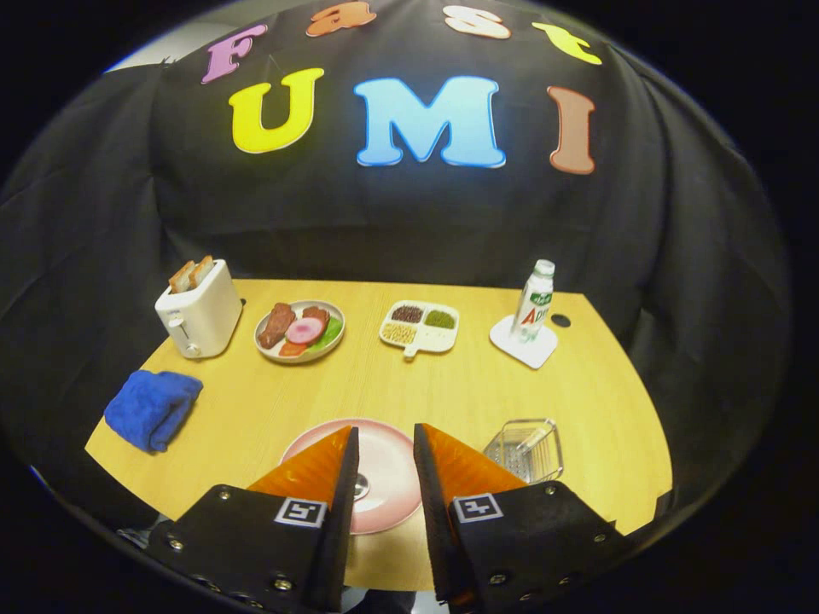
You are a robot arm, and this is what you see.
**Question:** Which way should the gripper drift, right or left, to steer clear of the upright white plastic bottle at column 536, row 300?
**Answer:** left

**Question:** In a mirror-image copy of this photo, is the upright white plastic bottle at column 536, row 300 to the left or right of the boxy white toaster at column 200, row 317?
**Answer:** left

